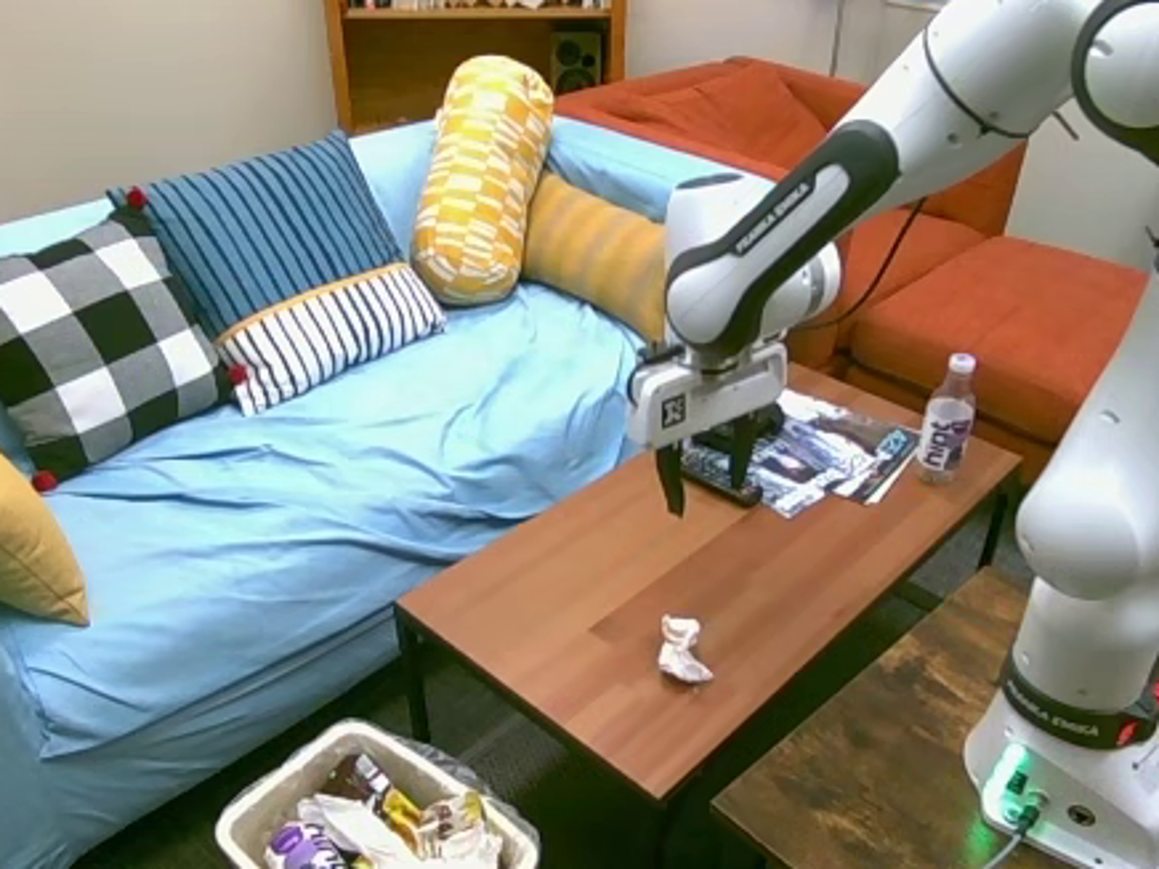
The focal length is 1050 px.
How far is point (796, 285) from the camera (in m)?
0.922
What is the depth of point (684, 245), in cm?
99.4
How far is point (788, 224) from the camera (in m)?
0.823
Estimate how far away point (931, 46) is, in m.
0.755
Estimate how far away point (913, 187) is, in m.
0.786
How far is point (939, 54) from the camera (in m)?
0.736
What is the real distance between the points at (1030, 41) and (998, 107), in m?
0.049
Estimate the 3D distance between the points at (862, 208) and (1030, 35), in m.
0.158
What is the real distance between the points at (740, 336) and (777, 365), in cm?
24.3
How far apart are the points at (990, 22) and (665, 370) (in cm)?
43.9
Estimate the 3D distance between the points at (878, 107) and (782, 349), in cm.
36.7
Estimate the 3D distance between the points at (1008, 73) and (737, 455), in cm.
53.4
